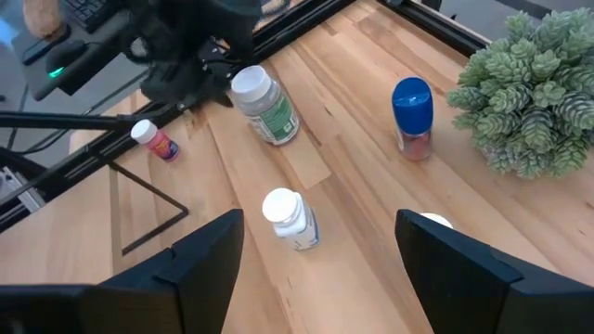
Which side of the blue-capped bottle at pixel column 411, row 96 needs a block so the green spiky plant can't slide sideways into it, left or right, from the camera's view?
Right.
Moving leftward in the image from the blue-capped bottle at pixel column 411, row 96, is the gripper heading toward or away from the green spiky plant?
Away from.
